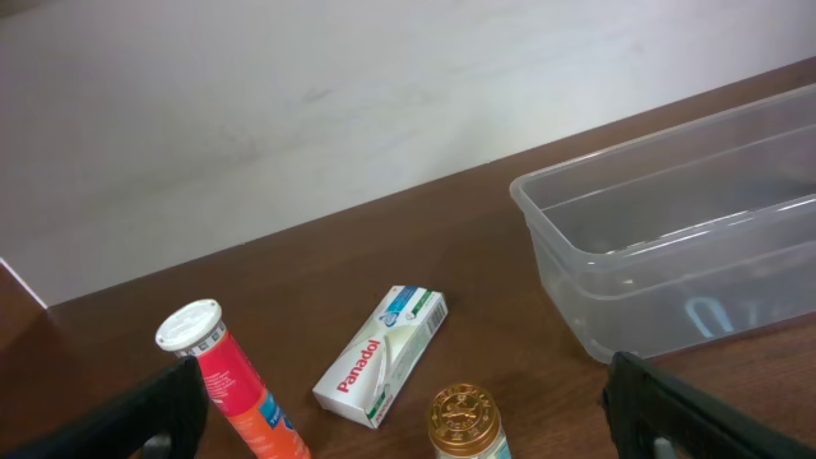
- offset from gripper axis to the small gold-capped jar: 3.0 centimetres right and 10.8 centimetres down
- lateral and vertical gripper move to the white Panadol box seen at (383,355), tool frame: 1.9 centimetres left and 14.5 centimetres down
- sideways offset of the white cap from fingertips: 10.6 centimetres left
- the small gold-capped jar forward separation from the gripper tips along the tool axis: 7.7 centimetres
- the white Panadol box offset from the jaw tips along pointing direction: 16.2 centimetres
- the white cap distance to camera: 20.1 centimetres
